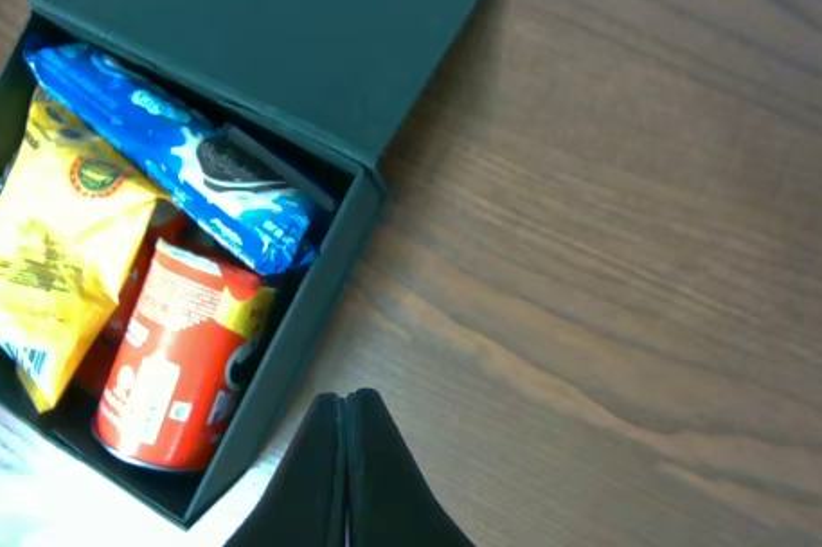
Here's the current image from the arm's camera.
How far does the yellow snack packet near <69, 213> lie from the point of view of this shot in inches? No need to be exact. Digits only.

11

width check, the blue foil snack packet near <229, 193> vs 2 in: is it wider
Reply YES or NO.

NO

What is the direct line distance between the yellow snack packet near <69, 213> and the blue foil snack packet near <229, 193> in inches? No need to be exact. Digits only.

3

